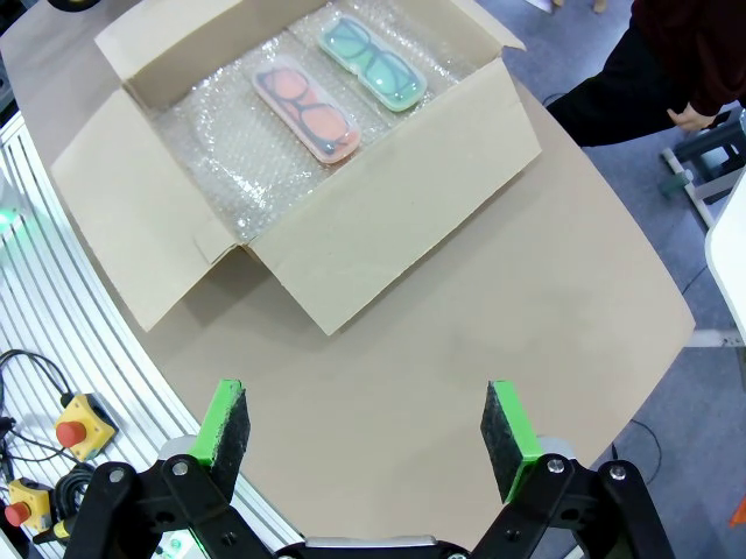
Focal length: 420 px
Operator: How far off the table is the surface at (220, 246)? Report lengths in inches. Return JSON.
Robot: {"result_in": 4.0}
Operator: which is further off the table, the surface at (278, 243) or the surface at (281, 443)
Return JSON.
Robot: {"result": "surface at (278, 243)"}
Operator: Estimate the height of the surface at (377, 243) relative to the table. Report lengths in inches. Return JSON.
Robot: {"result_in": 2.3}
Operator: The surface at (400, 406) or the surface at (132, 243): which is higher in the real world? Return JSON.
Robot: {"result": "surface at (132, 243)"}
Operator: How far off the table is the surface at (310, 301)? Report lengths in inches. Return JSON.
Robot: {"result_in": 2.2}
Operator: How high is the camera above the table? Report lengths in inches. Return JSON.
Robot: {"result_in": 18.4}
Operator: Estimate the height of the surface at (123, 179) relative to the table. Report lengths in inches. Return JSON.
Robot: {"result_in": 3.7}
